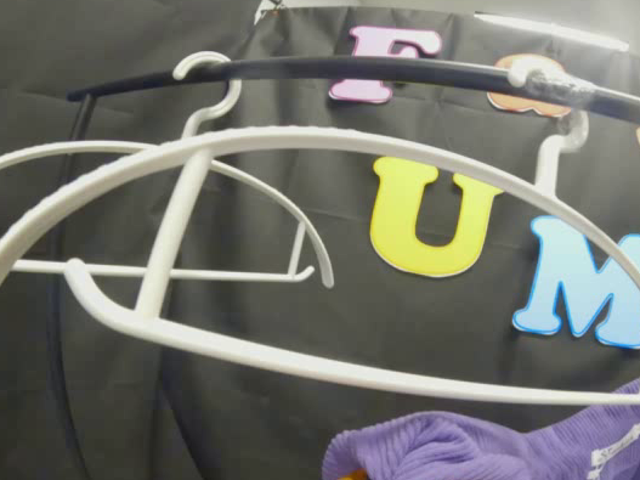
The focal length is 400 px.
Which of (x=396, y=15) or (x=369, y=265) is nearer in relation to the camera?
(x=369, y=265)

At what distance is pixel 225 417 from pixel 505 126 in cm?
118.4

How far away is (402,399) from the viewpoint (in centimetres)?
77.7

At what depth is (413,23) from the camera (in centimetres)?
106.1

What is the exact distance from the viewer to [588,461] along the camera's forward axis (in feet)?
0.419

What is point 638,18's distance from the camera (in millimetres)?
1573

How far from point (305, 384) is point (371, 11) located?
4.352 ft

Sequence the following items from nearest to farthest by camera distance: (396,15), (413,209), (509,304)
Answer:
1. (509,304)
2. (413,209)
3. (396,15)

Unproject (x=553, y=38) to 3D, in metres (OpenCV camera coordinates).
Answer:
(0.701, -0.758, 0.911)

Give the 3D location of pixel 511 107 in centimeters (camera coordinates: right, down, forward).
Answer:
(50.3, -42.1, 90.4)

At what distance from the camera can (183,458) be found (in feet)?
3.285

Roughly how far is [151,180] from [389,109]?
0.700 meters

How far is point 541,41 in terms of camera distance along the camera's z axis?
0.924 metres

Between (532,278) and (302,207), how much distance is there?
60.0 cm

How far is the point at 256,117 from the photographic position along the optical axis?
111.1 centimetres

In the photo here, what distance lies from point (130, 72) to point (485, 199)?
3.388 ft

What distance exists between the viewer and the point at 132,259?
0.971 metres

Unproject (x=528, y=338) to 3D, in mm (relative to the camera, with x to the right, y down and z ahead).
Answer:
(454, 243, 734)

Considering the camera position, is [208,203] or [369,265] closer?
[369,265]

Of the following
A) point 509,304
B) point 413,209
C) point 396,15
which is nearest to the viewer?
point 509,304

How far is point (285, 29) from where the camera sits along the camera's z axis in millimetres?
1188

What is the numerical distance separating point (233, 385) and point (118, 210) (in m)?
0.603
